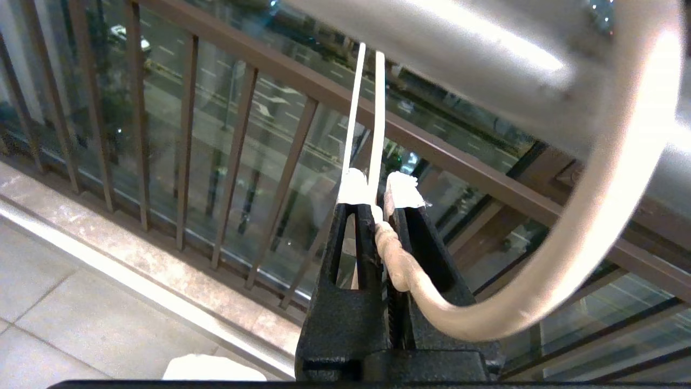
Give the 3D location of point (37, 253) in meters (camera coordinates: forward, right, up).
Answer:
(1.268, -1.127, -0.220)

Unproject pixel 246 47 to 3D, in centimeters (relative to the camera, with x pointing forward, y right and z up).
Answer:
(56.7, -16.0, 23.8)

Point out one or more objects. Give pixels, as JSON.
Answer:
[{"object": "rail", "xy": [459, 54]}]

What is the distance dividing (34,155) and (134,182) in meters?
0.360

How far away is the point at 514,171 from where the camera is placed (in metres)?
0.605

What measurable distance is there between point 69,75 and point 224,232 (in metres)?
0.536

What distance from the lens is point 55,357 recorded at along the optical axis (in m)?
1.111

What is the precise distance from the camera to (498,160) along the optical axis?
62.1 cm

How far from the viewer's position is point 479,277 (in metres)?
0.760

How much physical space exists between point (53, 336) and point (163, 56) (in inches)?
41.48

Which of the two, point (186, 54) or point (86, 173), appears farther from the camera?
point (86, 173)

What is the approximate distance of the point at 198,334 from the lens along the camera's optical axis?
1.257 meters

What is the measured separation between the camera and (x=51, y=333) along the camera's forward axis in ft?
3.757

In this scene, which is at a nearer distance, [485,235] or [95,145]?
[485,235]

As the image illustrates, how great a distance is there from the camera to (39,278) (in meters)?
1.226

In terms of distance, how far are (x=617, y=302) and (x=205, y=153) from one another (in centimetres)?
93.0

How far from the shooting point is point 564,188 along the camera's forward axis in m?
0.575
